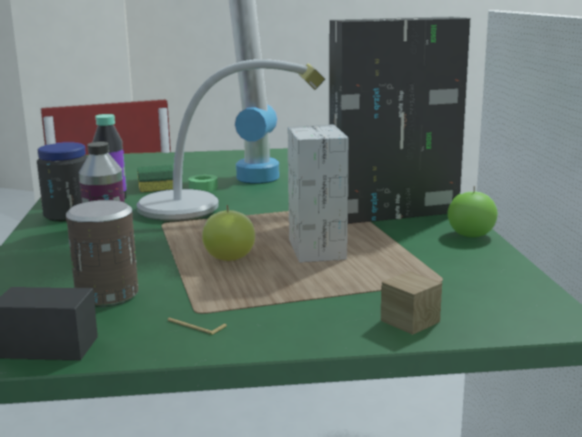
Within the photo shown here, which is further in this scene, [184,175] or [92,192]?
[184,175]

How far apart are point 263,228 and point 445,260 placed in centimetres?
28.6

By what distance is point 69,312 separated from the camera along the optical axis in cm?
71.1

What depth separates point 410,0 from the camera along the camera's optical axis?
134.42 inches

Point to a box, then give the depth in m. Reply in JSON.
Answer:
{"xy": [400, 112], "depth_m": 1.098}

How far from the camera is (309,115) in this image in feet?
12.38

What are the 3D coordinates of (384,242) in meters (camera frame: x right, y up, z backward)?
(0.133, -0.034, -1.045)

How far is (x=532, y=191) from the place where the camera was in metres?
1.46

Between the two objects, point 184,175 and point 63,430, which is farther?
point 63,430

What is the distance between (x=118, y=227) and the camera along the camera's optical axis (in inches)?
32.61

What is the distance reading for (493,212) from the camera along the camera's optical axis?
1.04m

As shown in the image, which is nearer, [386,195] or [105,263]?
[105,263]

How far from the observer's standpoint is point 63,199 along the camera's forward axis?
1149mm

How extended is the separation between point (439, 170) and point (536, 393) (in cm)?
60.8

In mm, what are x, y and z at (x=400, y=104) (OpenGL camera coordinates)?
(164, 171, -1094)

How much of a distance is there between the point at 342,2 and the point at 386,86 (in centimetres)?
260.6

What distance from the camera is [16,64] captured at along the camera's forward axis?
14.474 ft

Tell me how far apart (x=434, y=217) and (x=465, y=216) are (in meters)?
0.13
